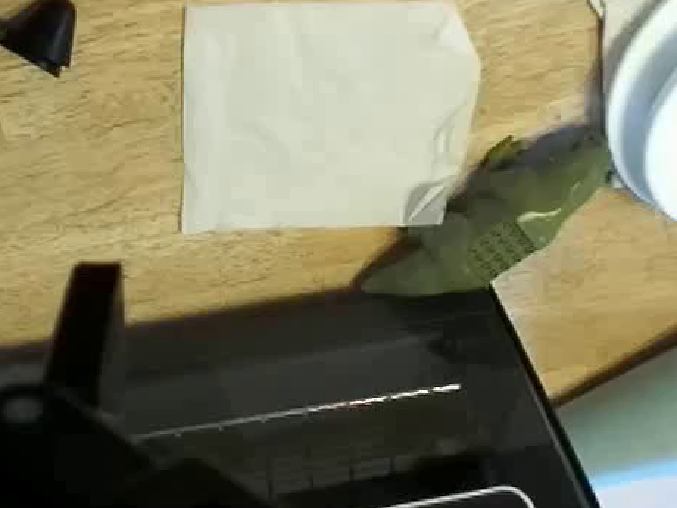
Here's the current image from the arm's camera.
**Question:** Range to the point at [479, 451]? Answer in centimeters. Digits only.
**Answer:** 57.5

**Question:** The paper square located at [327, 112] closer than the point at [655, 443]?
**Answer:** Yes.

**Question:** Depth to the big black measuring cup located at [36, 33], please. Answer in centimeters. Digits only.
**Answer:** 50.9

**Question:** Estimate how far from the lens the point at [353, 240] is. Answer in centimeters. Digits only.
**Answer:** 65.8

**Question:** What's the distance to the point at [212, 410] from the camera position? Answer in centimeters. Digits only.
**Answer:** 60.6

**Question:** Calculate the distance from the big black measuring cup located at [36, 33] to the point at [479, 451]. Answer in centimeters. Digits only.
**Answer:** 30.8

